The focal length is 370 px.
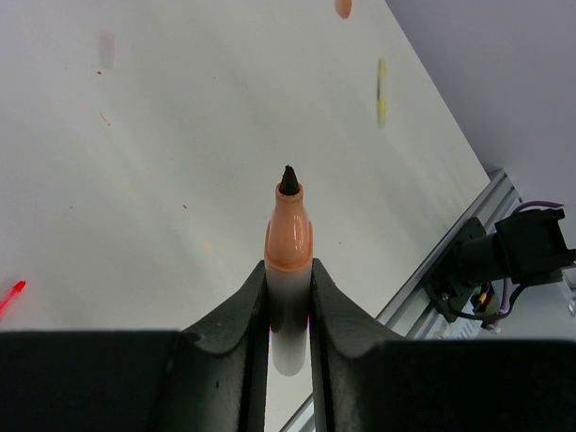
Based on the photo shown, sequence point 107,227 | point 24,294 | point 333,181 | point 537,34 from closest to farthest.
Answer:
point 24,294 < point 107,227 < point 333,181 < point 537,34

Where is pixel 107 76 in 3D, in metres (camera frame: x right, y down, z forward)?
(-0.158, -0.123, 0.324)

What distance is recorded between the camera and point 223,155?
1.198ft

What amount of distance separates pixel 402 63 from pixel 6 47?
22.03 inches

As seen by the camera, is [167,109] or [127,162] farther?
[167,109]

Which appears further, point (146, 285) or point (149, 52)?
point (149, 52)

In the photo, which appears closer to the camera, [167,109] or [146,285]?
[146,285]

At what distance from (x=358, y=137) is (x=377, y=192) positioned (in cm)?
7.9

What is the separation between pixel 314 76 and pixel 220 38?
13.3 cm

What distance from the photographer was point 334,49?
0.533m

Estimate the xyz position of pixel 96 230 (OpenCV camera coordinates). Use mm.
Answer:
(-145, 11, 279)

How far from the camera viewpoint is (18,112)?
27.6 centimetres

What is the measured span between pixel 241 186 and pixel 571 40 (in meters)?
0.594

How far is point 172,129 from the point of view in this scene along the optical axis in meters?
0.343

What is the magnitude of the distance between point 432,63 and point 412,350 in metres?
0.808

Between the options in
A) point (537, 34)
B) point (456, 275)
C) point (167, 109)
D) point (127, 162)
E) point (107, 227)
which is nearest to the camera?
point (107, 227)

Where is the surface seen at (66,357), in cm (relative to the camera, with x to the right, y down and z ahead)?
(-2.0, 1.3, 3.4)

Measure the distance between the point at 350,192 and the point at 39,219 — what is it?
319 millimetres

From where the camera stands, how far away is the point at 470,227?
568mm

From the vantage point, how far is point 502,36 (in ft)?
2.073

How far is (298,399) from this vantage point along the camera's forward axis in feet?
1.071

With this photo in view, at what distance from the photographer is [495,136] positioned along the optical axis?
708 millimetres

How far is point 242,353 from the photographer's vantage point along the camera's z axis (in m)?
0.062
